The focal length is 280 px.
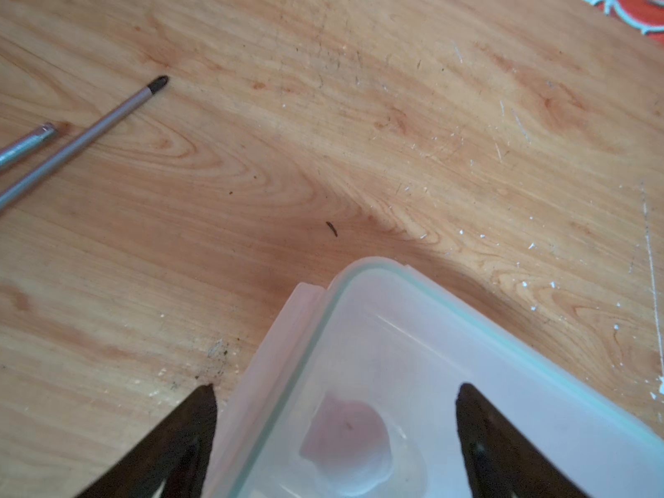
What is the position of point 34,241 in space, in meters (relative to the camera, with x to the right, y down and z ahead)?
(-0.172, -0.004, 0.161)

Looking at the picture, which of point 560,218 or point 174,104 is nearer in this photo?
point 174,104

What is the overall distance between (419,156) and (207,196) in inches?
6.41

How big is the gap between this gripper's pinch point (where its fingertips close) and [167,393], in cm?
11.7

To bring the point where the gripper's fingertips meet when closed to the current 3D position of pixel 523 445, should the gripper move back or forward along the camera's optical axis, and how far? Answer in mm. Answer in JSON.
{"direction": "back", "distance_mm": 29}

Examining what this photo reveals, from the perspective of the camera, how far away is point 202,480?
89 millimetres

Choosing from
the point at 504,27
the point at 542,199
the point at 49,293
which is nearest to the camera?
the point at 49,293

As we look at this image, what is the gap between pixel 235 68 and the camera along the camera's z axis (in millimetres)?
207

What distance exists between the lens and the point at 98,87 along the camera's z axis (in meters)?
0.185

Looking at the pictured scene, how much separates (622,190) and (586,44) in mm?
159

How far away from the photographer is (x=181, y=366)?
0.165 meters

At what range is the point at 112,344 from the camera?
0.525 ft

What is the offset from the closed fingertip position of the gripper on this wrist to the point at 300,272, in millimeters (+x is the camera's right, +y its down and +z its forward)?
(-21, -33, 92)

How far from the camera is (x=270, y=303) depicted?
18.1 cm

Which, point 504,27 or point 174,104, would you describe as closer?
point 174,104

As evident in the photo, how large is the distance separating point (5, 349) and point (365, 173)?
0.234m

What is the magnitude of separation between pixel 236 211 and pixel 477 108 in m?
0.223

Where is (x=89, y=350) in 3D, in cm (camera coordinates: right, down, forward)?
(-13.6, 5.3, 15.7)

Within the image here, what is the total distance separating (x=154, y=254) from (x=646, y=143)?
1.505 feet

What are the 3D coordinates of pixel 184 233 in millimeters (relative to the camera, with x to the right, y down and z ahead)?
(-94, -10, 178)

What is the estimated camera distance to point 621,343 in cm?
22.8

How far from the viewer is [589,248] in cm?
24.1

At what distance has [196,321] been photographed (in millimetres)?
170

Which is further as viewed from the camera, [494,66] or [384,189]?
[494,66]

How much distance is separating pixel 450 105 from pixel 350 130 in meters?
0.097

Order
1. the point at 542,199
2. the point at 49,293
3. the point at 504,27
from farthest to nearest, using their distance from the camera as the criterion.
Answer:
1. the point at 504,27
2. the point at 542,199
3. the point at 49,293

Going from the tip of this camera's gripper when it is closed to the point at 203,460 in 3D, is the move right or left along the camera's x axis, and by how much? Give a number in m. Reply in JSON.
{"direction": "left", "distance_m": 0.041}
